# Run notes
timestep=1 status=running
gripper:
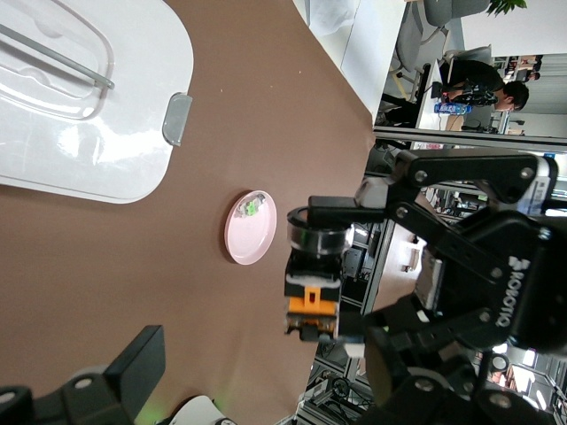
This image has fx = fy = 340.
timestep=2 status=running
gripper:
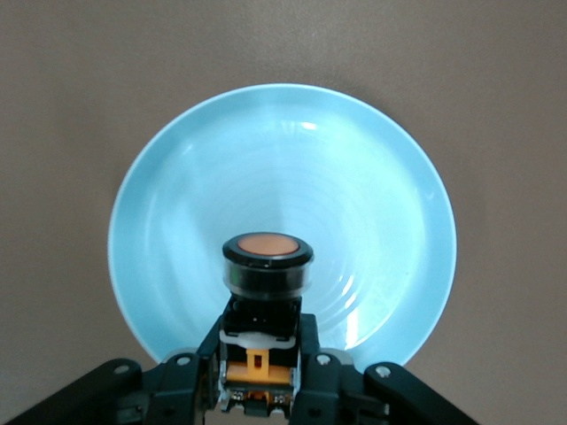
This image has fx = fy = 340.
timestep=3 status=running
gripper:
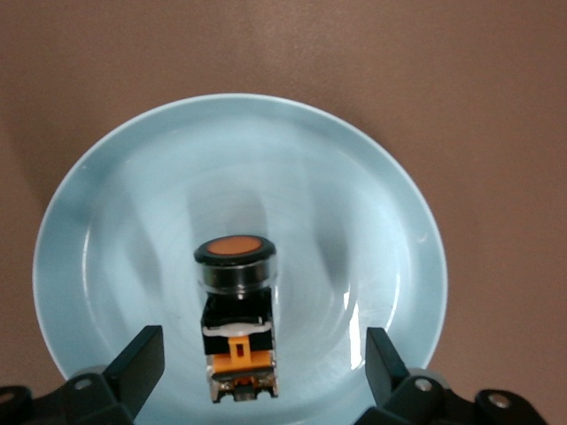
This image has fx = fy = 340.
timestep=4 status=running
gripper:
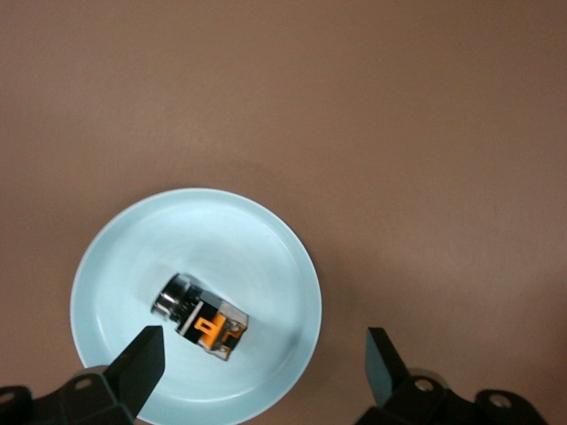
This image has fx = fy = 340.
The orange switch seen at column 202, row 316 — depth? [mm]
241 mm
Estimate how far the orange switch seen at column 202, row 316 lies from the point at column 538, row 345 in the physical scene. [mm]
292 mm
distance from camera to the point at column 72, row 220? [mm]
265 mm
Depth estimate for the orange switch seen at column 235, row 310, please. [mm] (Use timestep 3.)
140 mm
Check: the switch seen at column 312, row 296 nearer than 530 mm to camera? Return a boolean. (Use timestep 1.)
true
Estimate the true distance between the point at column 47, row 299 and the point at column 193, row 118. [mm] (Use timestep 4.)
183 mm
